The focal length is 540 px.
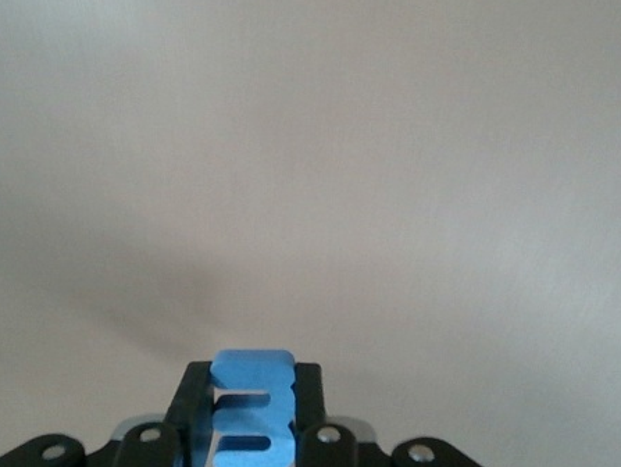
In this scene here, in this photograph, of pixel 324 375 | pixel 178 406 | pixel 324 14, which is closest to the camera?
pixel 178 406

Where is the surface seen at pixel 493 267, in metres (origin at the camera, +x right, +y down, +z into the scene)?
(0.075, 0.014, 0.226)

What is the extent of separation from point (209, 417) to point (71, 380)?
100 mm

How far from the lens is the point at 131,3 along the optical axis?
7.90 inches

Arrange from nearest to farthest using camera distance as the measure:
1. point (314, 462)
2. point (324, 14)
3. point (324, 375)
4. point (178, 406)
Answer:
point (314, 462)
point (178, 406)
point (324, 14)
point (324, 375)

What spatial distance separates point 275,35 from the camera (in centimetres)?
20.7

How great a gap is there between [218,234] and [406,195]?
0.077 metres

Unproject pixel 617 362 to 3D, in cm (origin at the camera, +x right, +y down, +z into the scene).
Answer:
(13.0, 5.5, 23.6)

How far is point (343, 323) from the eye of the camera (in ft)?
0.738

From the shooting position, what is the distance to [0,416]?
219mm

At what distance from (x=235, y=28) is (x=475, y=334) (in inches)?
6.23

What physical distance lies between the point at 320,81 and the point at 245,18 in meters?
0.038

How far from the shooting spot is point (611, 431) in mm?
241

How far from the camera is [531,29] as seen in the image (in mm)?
214

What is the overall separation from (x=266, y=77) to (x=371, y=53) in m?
0.043

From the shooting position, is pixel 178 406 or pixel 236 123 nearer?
pixel 178 406

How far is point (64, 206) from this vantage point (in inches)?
8.25

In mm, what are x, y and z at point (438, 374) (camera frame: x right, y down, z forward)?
(53, 59, 231)

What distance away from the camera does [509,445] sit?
23.8 cm

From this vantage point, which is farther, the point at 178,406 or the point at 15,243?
the point at 15,243

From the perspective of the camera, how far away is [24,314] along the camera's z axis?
0.703 feet

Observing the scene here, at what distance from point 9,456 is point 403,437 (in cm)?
16.6
